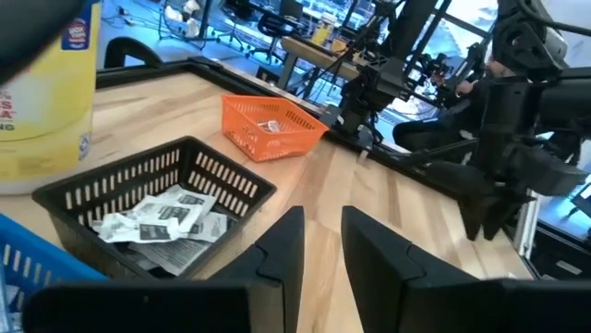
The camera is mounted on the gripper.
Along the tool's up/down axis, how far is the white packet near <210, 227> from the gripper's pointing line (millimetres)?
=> 96 millimeters down
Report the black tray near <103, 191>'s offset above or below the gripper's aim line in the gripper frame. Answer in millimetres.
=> 43 millimeters down
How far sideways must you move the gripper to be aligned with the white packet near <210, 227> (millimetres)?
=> 95 millimeters left
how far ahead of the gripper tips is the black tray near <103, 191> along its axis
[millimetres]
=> 123 millimeters
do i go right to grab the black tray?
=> No
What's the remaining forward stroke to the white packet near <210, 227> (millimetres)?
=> 157 millimeters
